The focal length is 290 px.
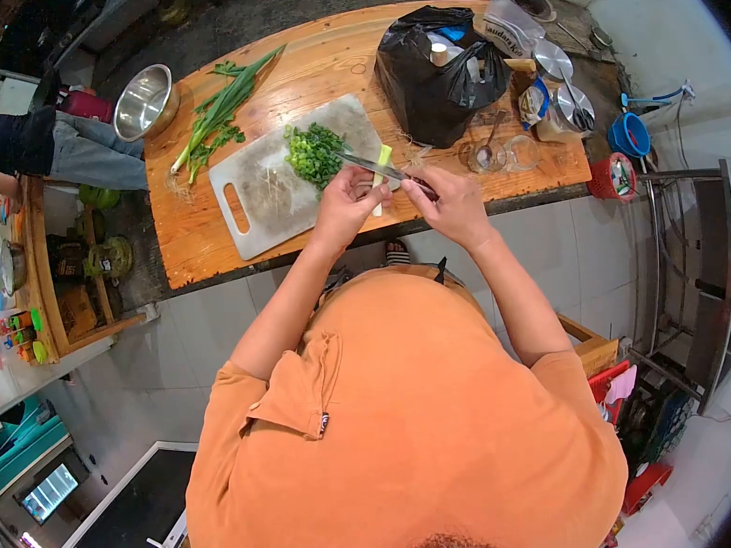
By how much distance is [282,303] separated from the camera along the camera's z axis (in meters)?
0.360

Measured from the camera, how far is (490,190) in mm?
600

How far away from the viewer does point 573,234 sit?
4.223ft

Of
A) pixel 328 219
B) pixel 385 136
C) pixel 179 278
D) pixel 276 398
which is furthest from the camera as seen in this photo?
pixel 179 278

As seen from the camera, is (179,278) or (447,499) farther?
(179,278)

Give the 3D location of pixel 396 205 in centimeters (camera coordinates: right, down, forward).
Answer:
(6.7, -14.7, 60.9)

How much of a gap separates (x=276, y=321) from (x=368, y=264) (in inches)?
36.46

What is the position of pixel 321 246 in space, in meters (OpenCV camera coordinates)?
(-0.055, -0.035, 0.363)

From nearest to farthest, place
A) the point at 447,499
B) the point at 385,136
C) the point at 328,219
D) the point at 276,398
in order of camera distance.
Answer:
1. the point at 447,499
2. the point at 276,398
3. the point at 328,219
4. the point at 385,136

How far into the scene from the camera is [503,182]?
593mm

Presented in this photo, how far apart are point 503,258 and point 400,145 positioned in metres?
0.357

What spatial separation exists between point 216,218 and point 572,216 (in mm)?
1635

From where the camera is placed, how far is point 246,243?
62.5 cm

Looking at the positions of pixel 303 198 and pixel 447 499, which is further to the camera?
pixel 303 198

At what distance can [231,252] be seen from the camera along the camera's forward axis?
2.070 feet

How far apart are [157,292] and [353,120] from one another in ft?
5.515

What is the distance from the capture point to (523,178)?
58.4 centimetres

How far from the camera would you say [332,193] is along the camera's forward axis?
374 millimetres

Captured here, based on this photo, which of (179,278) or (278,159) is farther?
(179,278)

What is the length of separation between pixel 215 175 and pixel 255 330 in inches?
17.58

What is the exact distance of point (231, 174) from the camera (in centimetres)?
59.7

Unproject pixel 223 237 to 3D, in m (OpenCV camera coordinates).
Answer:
(-0.338, -0.088, 0.628)

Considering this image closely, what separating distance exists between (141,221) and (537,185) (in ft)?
6.624
